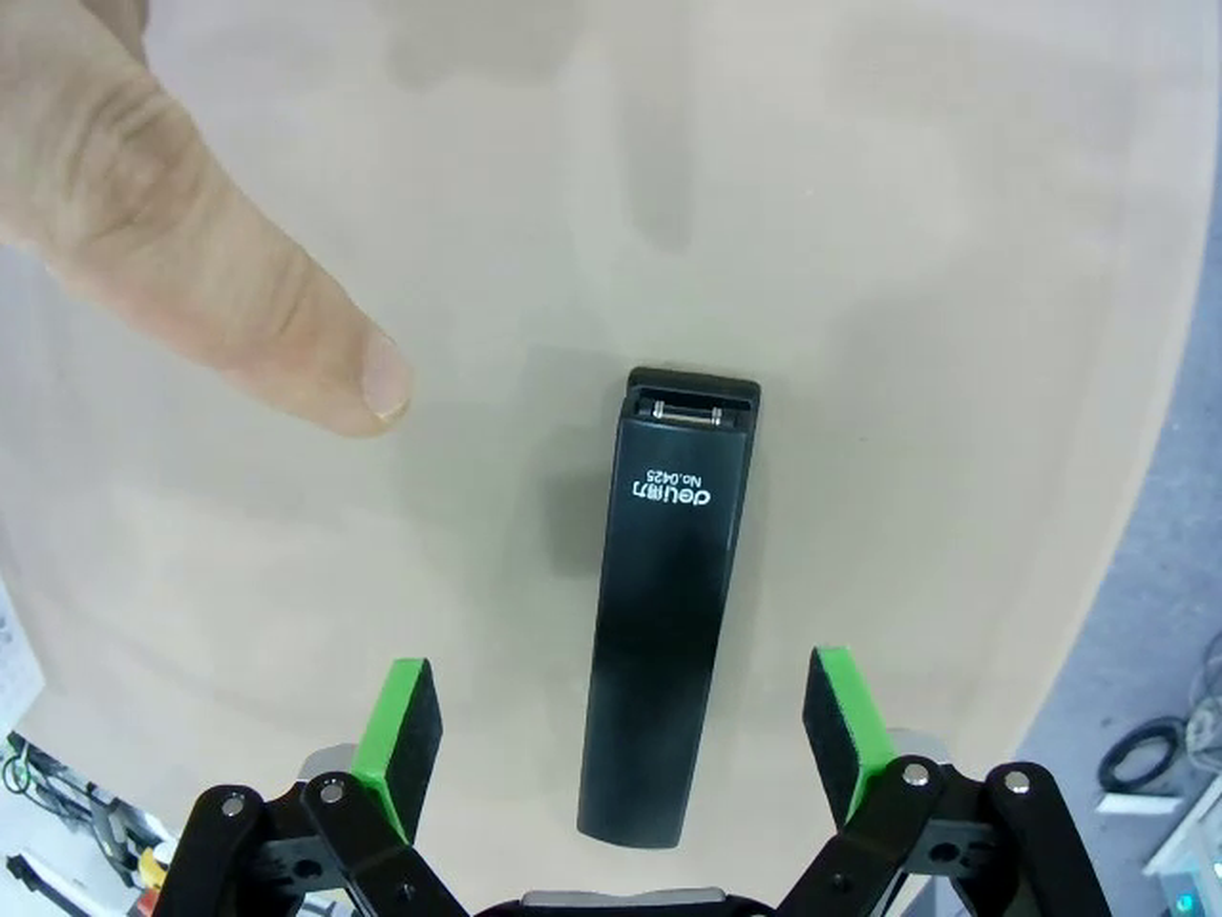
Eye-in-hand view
(1) Estimate the stapler's real width, not how big it looks in the image.
Solution: 1.1 in
